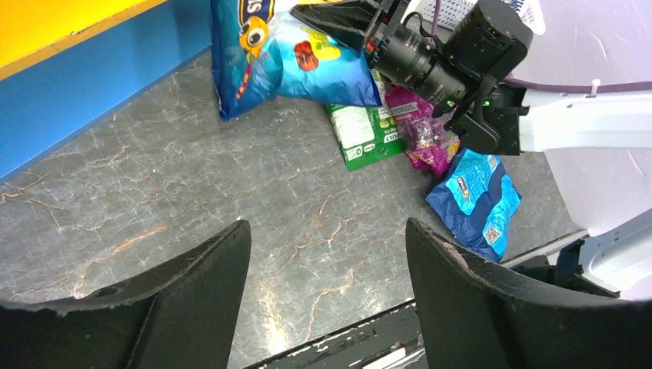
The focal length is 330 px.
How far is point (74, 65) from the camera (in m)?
0.353
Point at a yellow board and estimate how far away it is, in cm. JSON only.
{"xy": [46, 26], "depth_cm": 23.0}
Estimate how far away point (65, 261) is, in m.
0.307
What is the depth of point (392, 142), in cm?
53.7
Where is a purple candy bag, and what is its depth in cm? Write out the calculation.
Pixel: (433, 144)
Opposite edges: (387, 93), (447, 167)
Size in the image = sqrt((447 - 387)**2 + (167 - 93)**2) = 95 px
Real size ~ 15.3 cm
Distance from the camera = focal length * real size / size in the image = 330 * 15.3 / 95 = 53.1 cm
